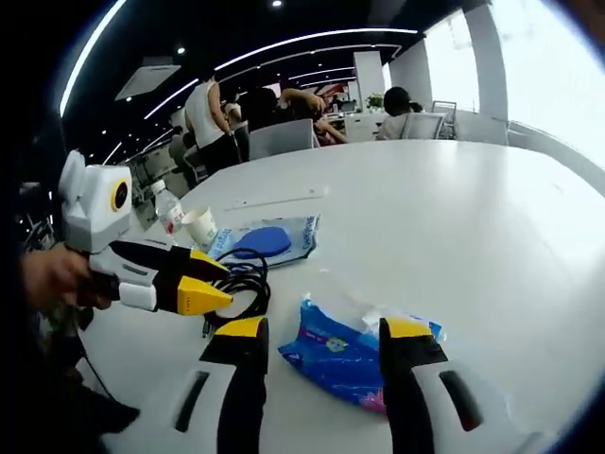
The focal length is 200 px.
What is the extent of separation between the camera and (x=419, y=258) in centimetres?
27.1

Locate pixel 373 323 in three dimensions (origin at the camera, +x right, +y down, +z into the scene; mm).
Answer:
(63, 105, 205)

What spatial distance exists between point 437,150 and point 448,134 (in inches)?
69.59

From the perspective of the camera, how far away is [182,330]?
8.84 inches

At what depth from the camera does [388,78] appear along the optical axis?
3809 mm

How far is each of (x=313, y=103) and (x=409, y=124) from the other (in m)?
0.676

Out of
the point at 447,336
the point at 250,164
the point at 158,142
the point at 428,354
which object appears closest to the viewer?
the point at 428,354

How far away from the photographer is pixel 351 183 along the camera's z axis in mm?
530

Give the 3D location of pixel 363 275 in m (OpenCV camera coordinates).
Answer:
(0.063, 0.062, 0.269)

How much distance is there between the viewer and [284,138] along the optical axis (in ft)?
3.615

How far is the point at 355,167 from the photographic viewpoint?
2.085 feet

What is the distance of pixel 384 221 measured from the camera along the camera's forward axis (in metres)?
0.364

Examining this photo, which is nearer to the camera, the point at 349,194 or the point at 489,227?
the point at 489,227

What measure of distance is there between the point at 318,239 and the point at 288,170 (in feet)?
1.548

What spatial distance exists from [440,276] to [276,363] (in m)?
0.237

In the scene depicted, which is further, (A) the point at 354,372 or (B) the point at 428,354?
(A) the point at 354,372

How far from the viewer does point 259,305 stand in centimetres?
24.6

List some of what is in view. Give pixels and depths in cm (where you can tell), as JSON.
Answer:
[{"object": "white table", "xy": [454, 218], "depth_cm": 33.2}, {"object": "paper cup", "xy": [200, 227], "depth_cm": 35.6}, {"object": "clear bottle", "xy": [170, 209]}, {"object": "black cable", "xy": [248, 280]}, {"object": "flat blue packet", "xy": [265, 241], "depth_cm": 35.9}, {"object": "clear ruler", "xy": [279, 197]}]
